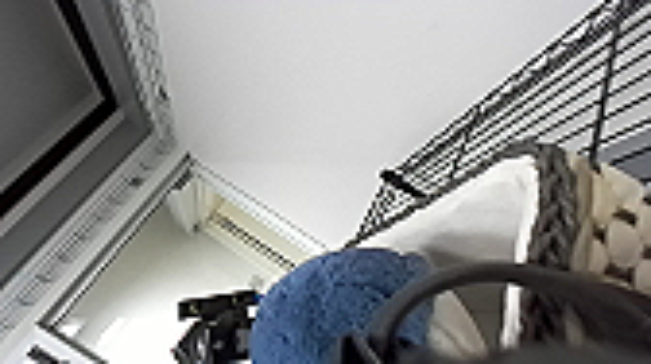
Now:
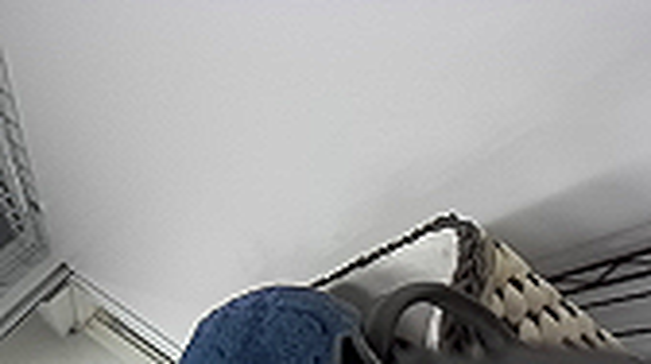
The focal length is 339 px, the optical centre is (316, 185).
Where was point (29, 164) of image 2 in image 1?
[160, 46]
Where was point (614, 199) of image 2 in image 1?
out of view
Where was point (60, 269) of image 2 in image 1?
[185, 159]
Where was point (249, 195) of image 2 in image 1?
[352, 2]
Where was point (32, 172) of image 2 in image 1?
[163, 54]
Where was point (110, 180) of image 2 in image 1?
[228, 35]
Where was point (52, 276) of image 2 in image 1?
[181, 164]
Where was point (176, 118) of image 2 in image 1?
out of view
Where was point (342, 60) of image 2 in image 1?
out of view
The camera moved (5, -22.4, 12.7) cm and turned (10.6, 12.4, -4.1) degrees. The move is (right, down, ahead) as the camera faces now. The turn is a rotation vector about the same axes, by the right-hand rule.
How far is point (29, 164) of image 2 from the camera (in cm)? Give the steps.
Same point in image 1: (160, 46)
Lens distortion: small
With the camera's turn undone = (160, 46) rotated by (-10.6, -12.4, 4.1) degrees = (83, 88)
Shift in y = 88 - 164 = -76 px
Pixels from centre = 88 - 185 = -97 px
Depth = (focal length * move down - pixels from centre * move ahead) / shift = (339 * (-22.4) - (-97) * 12.7) / (-76) = (-7593.6 - (-1231.9)) / (-76) = -6361.7 / (-76) = 83.7 cm
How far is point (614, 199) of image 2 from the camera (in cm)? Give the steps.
Same point in image 1: out of view, so can't triangulate
Depth ≈ 28.5 cm
